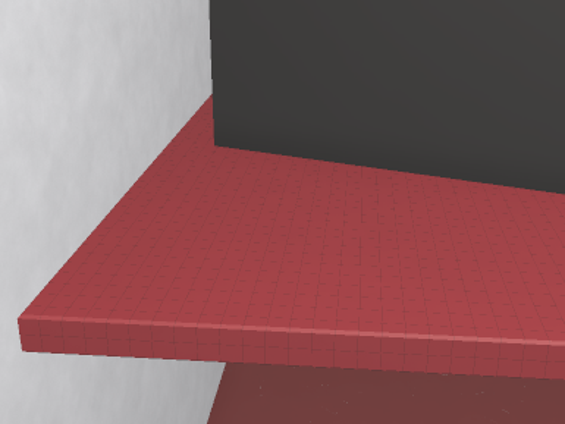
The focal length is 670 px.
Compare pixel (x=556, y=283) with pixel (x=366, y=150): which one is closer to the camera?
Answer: pixel (x=556, y=283)
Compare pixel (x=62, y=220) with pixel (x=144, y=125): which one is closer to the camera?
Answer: pixel (x=62, y=220)
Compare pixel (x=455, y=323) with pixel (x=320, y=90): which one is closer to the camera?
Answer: pixel (x=455, y=323)
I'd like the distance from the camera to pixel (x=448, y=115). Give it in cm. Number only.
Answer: 67.2
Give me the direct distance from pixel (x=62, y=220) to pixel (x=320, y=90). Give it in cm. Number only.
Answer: 33.1
